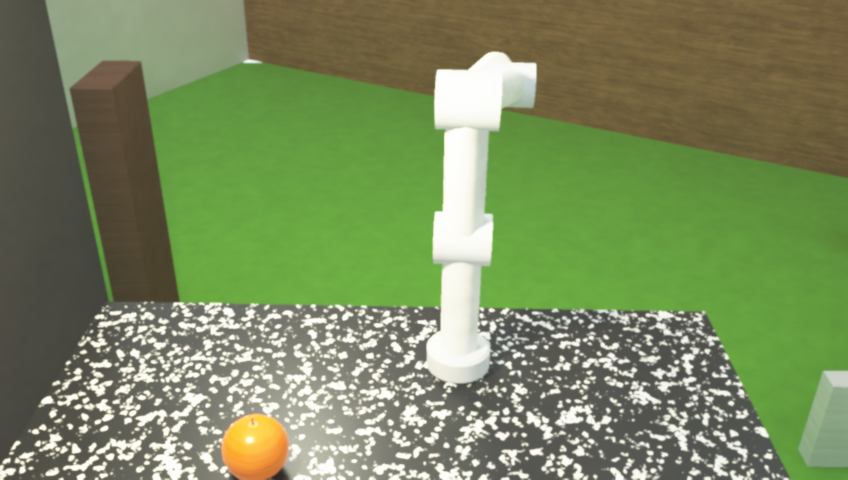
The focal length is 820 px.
**Say which is nearer to the lens: the surface at <532, 254> or the surface at <583, 429>. Answer in JSON.**
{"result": "surface at <583, 429>"}

**How far is the surface at <374, 64> from where the picture was taken? Measure in centimetres. A rough figure will do. Answer in JSON.**
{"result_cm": 454}

**For the surface at <386, 180> and the surface at <275, 52>, whose distance to the camera is larger? Answer in JSON.**
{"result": "surface at <275, 52>"}

**distance camera the surface at <487, 361>
Measure in centimetres. A rough figure will do. Answer in JSON.**
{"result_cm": 109}

**I want to know how far the surface at <451, 374> is from the camera. Measure in centimetres. A rough figure will do. Answer in JSON.**
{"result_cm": 107}

**How far apart, point to point, are the surface at <386, 180> and the surface at <487, 361>? Measure in centimetres. A rough figure will do. Answer in JSON.**
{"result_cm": 245}

**How far is it from the surface at <275, 52> over to the surface at <583, 429>? Measure in centimetres. A rough figure will do. Answer in JSON.**
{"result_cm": 421}

